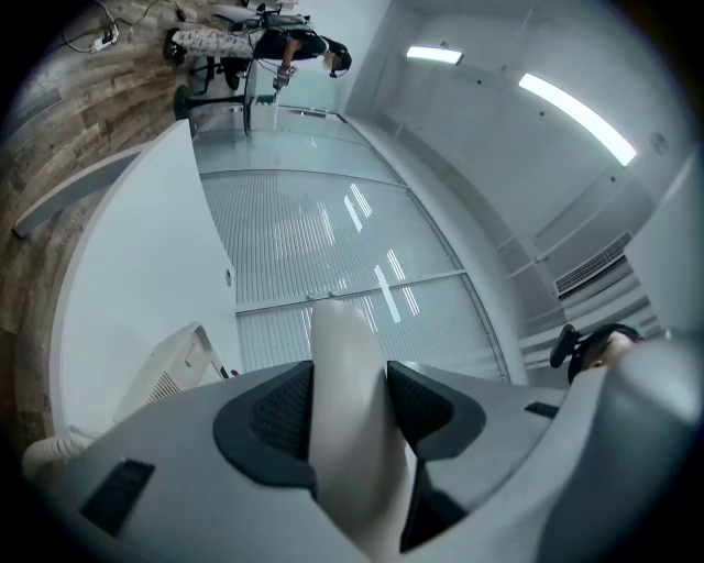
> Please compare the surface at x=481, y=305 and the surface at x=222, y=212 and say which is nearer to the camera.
It's the surface at x=222, y=212.
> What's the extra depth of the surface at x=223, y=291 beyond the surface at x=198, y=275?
17.9 cm, approximately.
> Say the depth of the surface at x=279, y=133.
About 154.4 cm.
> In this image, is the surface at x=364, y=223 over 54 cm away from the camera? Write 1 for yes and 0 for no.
1
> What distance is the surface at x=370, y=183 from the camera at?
It's about 148.8 cm away.
